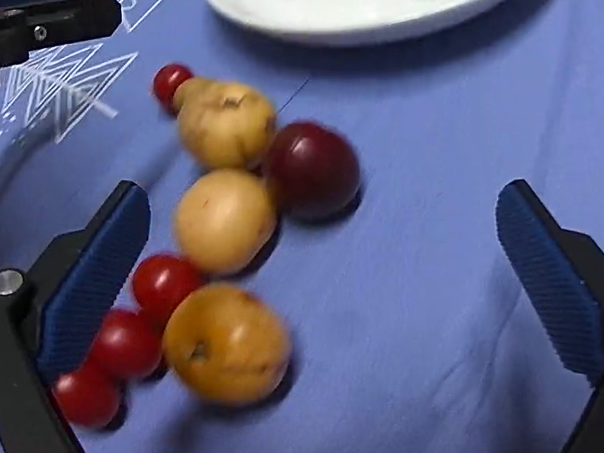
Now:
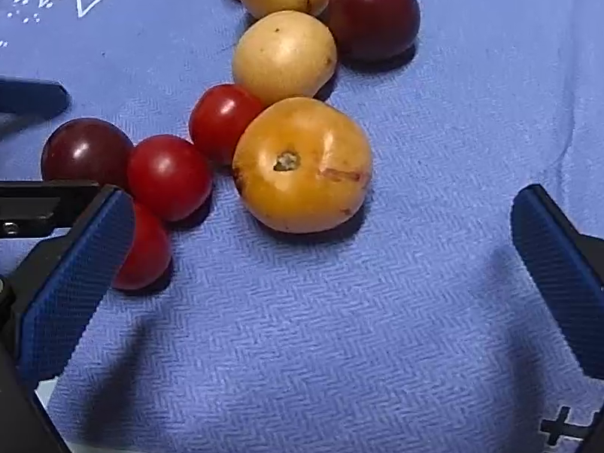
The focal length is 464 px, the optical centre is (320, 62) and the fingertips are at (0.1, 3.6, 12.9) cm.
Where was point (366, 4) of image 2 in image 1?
[298, 167]
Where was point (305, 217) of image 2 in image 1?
[223, 397]
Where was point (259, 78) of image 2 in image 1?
[193, 250]
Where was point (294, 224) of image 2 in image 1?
[217, 400]
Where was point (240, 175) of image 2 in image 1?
[168, 355]
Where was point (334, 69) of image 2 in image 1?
[273, 229]
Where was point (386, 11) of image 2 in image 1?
[321, 172]
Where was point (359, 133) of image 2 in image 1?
[267, 325]
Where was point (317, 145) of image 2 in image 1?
[223, 342]
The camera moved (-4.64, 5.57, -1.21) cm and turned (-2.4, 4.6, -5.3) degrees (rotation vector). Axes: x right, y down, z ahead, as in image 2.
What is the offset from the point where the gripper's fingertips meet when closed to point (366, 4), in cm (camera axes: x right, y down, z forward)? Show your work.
In image 1: (298, 167)
Lens distortion: small
Corrected for the turn = (298, 167) rotated by (2.4, -4.6, 5.3) degrees = (252, 143)
Parallax in y = 143 − 4 = 139 px
Pixels from centre = 143 − 62 = 81 px
Depth = (focal length × move down − pixels from centre × move ahead) / parallax = (464 × 5.57 − 81 × (-1.21)) / 139 = (2584.48 − (-98.01)) / 139 = 2682.49 / 139 = 19.3 cm
Right of the camera = (x − centre x) × depth / focal length = (366 − 320) × 19.3 / 464 = 1.9 cm
Down from the camera = (y − centre y) × depth / focal length = (4 − 62) × 19.3 / 464 = -2.4 cm
From the fingertips = (right, down, depth) − fingertips = (1.9, -2.4, 19.3) − (0.1, 3.6, 12.9) = (1.8, -6.0, 6.4) cm
Between the fingers? no
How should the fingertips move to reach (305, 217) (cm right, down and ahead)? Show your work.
In image 1: (223, 397)
Lens distortion: too large to triangulate
Estimated depth ≈ 13.3 cm
Right of the camera ≈ -0.5 cm
Down from the camera ≈ 4.6 cm
From the fingertips = (right, down, depth) − fingertips = (-0.5, 4.6, 13.3) − (0.1, 3.6, 12.9) = (-0.6, 1.0, 0.4) cm
Between the fingers? maybe
